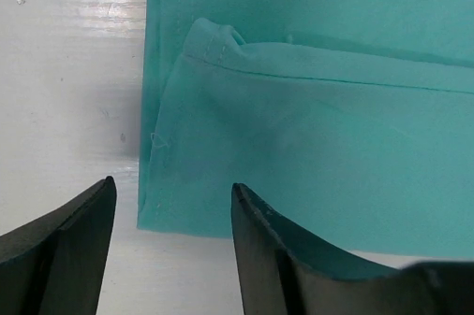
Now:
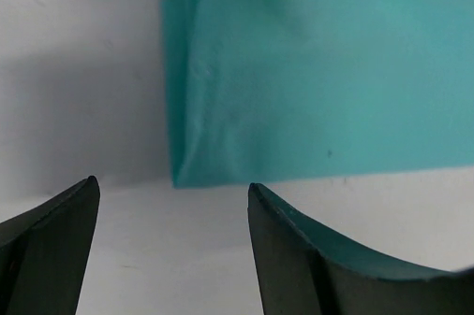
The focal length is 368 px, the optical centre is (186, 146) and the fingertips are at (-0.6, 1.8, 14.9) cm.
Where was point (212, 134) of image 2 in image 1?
[166, 191]
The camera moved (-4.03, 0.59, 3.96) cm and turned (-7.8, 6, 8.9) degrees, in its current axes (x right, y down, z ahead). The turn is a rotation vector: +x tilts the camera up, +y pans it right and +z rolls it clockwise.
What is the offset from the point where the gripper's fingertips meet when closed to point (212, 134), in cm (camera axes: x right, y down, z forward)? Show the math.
In image 1: (166, 191)
Lens distortion: small
With the camera's turn undone = (166, 191) rotated by (7.8, -6, -8.9) degrees = (131, 147)
Parallax in x = 131 − 212 = -81 px
Pixels from centre = 131 − 186 = -55 px
Depth = (focal length × move right − pixels from centre × move ahead) / parallax = (368 × (-4.03) − (-55) × 3.96) / (-81) = (-1483.04 − (-217.8)) / (-81) = -1265.24 / (-81) = 15.6 cm
Right of the camera = (x − centre x) × depth / focal length = (212 − 186) × 15.6 / 368 = 1.1 cm
Down from the camera = (y − centre y) × depth / focal length = (134 − 146) × 15.6 / 368 = -0.5 cm
From the fingertips = (right, down, depth) − fingertips = (1.1, -0.5, 15.6) − (-0.6, 1.8, 14.9) = (1.7, -2.3, 0.7) cm
Would the fingertips close on that exact spot? no
